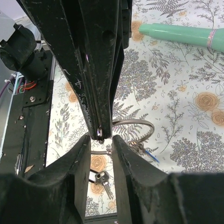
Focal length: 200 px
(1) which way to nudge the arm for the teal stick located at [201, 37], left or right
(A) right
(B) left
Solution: A
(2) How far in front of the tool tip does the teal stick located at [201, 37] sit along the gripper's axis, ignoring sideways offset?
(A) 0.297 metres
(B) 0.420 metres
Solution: A
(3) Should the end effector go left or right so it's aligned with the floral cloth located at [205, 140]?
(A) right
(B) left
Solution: A
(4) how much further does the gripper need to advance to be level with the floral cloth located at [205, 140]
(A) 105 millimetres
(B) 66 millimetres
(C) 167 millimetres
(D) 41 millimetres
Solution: A
